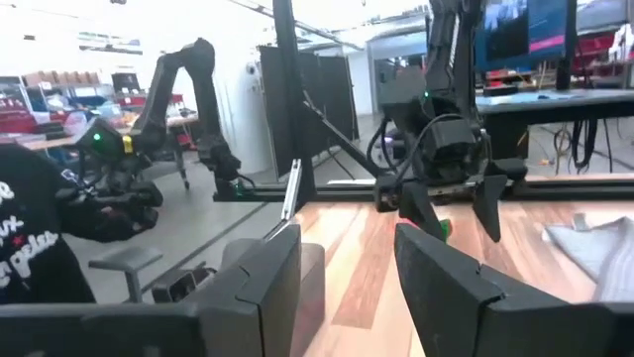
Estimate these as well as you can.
How far back from the lens is the spot at [371, 49] in cm?
It's about 479.3 cm away.
How far back from the lens is the spot at [333, 23] in cm?
It's about 476.6 cm away.
How far back from the lens is the spot at [404, 137] in cm?
It's about 44.5 cm away.
How far back from the lens is the spot at [410, 256] in cm?
It's about 9.8 cm away.
